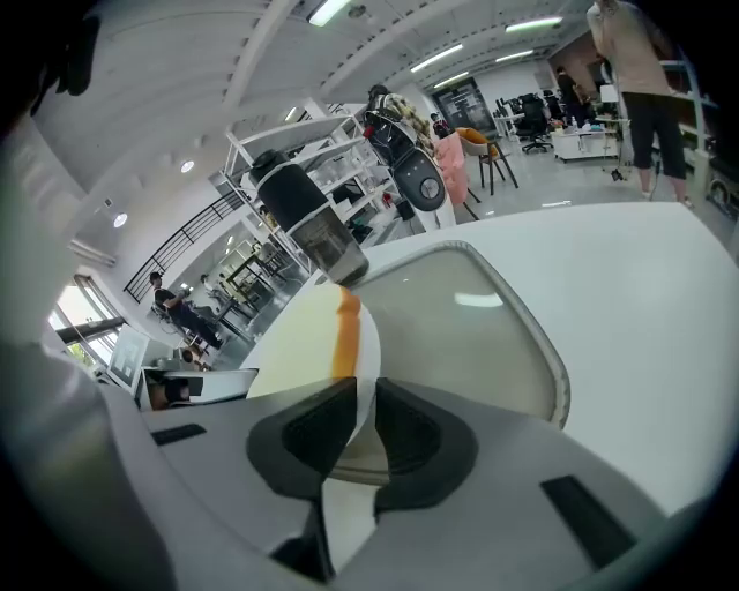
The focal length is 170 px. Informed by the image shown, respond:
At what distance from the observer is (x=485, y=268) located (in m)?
0.172

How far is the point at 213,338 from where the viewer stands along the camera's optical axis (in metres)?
2.803

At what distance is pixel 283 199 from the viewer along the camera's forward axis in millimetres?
220

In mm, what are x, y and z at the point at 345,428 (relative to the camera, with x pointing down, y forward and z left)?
(83, 91, 14)

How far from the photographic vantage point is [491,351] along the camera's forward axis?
0.374 feet

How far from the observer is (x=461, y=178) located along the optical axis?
143.9 centimetres

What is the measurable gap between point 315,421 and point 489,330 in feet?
0.458

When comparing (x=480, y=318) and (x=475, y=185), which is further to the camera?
(x=475, y=185)

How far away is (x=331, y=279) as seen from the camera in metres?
0.316

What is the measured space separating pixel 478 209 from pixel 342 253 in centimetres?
201.6

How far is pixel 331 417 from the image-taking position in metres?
0.079

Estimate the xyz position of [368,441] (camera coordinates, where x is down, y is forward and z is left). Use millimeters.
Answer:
(118, 114, 0)

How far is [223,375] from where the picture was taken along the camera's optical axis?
132mm

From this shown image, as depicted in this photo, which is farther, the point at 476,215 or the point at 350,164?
the point at 350,164

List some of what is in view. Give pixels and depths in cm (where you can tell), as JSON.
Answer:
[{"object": "bread", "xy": [306, 341]}, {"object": "plate", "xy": [365, 358], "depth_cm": 11.6}]

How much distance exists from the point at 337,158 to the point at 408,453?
8.461 ft

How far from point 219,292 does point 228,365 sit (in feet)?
6.806

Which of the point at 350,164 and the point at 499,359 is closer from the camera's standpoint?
the point at 499,359
